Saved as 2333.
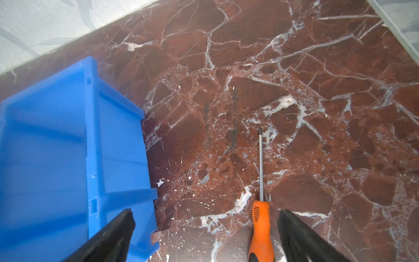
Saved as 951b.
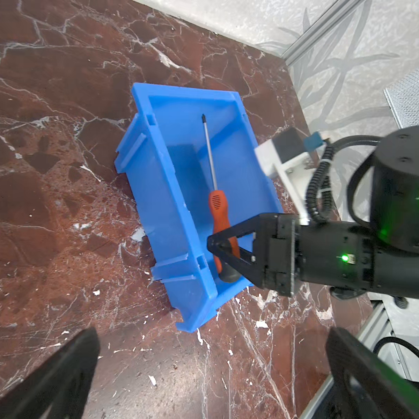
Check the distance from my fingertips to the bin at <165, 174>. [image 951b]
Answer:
About 15cm.
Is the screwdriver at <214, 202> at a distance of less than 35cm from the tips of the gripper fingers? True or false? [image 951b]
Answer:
True.
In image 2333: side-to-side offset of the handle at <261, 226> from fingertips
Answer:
For the handle at <261, 226>: 7cm right.
